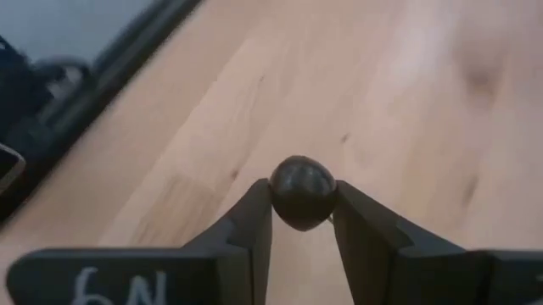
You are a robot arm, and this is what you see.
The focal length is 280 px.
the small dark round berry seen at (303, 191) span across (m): 0.024
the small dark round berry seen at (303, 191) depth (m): 0.091
